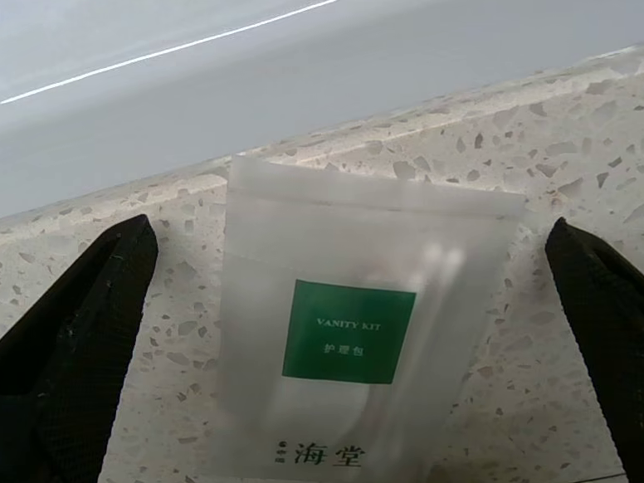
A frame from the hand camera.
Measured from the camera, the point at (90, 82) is 23 cm away.
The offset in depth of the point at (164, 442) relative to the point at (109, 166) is -8 cm.
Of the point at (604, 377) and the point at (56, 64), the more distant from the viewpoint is the point at (56, 64).
